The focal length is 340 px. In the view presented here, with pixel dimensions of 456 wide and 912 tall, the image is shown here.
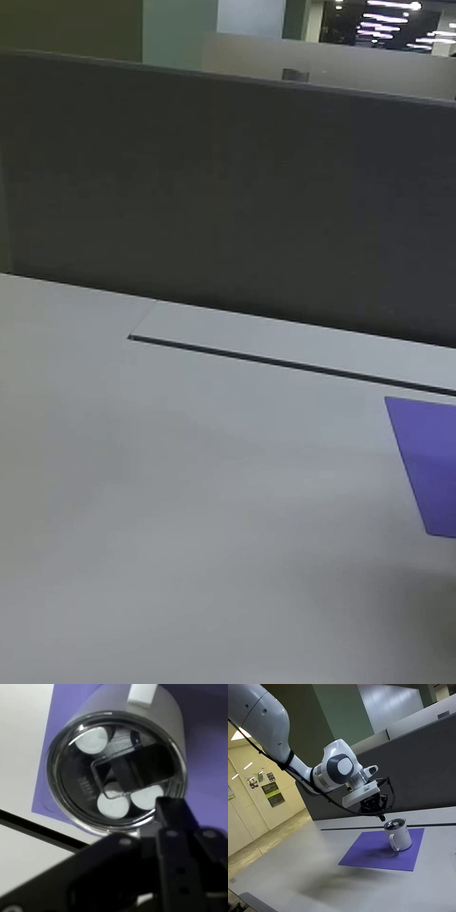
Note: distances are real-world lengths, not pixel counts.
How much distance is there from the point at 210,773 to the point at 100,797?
0.125 m

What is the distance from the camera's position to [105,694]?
0.717 ft

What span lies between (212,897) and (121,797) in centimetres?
12.0

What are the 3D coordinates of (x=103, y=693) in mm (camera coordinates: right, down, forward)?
(-7, -70, 221)

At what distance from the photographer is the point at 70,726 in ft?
0.618

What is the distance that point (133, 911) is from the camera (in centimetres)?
9.3

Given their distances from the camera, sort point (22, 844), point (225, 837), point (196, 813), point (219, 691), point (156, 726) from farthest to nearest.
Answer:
point (22, 844) > point (196, 813) > point (219, 691) > point (156, 726) > point (225, 837)

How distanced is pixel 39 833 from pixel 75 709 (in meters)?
0.152

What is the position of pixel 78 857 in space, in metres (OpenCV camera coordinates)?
(-0.012, 0.020, 0.112)

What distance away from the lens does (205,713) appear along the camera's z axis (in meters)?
0.269

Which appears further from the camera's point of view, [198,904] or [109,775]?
[109,775]

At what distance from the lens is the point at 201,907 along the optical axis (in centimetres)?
8.3

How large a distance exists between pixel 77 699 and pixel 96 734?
0.100 metres

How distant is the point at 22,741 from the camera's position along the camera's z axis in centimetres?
30.8

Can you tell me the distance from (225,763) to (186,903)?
0.225m

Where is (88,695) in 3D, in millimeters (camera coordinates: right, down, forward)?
(-22, -85, 276)

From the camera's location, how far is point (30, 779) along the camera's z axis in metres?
0.329

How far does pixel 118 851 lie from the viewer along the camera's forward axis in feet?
0.376

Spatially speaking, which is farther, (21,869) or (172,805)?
(21,869)

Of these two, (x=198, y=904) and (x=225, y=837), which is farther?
(x=225, y=837)

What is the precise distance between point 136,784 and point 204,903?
0.409 ft

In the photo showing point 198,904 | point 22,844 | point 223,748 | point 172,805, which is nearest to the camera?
point 198,904

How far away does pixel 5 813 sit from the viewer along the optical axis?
0.365 metres
